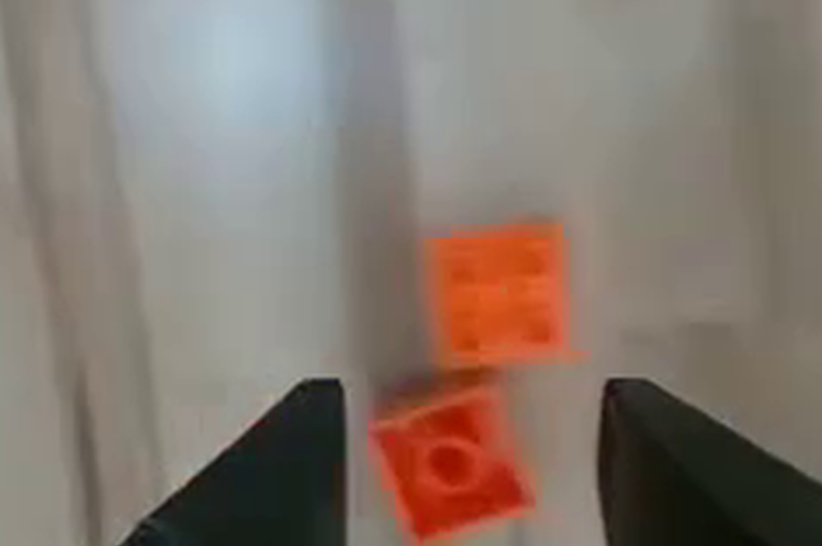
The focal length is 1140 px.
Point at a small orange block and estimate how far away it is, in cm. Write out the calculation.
Position in the image: (452, 474)
Edge pixels: (428, 396), (471, 525)
Apparent size = sqrt((471 - 428)**2 + (525 - 396)**2) = 136 px
Physical size ~ 3.3 cm
Depth = focal length * physical size / apparent size = 1140 * 3.3 / 136 = 27.7 cm
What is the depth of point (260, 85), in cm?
28.2
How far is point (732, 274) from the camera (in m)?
0.280
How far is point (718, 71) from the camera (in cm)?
27.5
